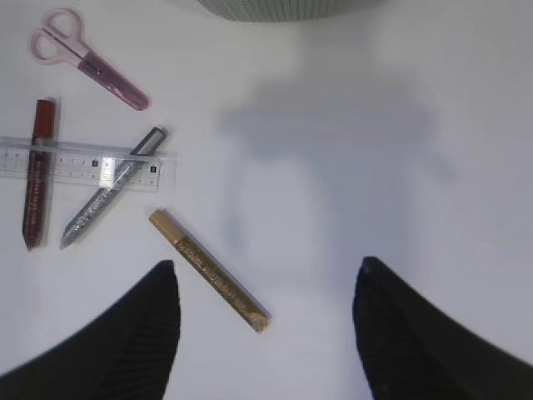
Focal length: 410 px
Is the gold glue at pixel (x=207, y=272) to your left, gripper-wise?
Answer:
Yes
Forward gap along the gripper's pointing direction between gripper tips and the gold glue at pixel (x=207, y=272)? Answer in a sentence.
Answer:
Along where the gripper points, the separation between its tips and the gold glue at pixel (x=207, y=272) is 17.3 cm.
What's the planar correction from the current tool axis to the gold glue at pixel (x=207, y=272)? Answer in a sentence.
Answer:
To line the gripper up with the gold glue at pixel (x=207, y=272) in its own frame, it should move 4.3 cm left and 12.8 cm down.
